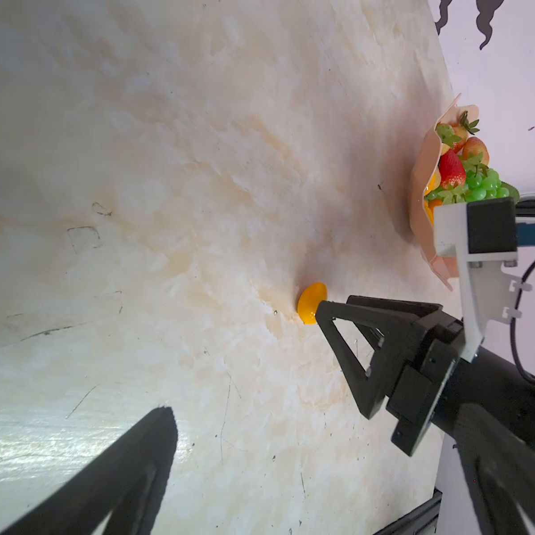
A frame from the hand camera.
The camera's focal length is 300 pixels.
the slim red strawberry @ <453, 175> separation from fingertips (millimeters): 390
